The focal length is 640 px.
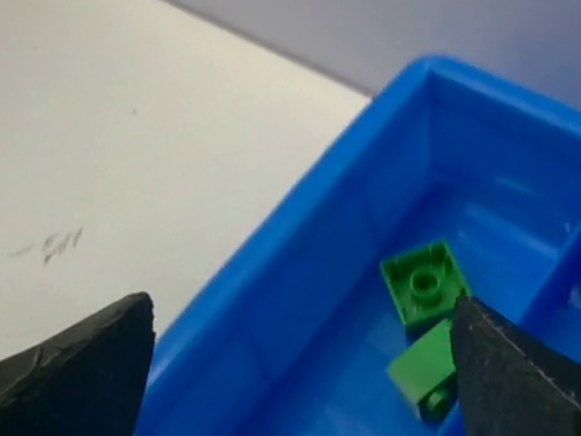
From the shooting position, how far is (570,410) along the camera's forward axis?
8.0cm

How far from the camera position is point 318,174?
244mm

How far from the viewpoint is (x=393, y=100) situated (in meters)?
0.255

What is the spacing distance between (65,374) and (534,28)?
236 mm

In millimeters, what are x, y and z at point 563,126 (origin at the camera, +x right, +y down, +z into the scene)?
(101, -34, 231)

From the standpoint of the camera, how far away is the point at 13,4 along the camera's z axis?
0.484 metres

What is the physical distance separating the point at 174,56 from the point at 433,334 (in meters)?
0.261

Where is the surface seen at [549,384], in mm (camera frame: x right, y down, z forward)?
(37, 24, 89)

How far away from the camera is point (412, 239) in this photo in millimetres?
310

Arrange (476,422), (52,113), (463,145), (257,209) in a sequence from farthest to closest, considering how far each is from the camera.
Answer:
(52,113) > (257,209) > (463,145) > (476,422)

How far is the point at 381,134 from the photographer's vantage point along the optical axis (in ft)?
0.819

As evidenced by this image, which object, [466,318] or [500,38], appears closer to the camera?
[466,318]

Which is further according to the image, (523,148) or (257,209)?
(257,209)

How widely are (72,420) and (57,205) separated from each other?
285 mm

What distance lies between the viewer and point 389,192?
28.4cm

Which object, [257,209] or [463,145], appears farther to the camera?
[257,209]

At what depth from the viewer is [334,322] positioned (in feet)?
0.966

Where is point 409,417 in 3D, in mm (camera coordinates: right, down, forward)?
(51, 84, 266)

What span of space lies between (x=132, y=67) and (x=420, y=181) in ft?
0.711

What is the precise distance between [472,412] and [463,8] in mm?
207

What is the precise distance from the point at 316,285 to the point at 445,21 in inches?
5.37

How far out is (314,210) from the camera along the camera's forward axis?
0.237 m

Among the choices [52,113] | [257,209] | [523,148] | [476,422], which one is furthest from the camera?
[52,113]
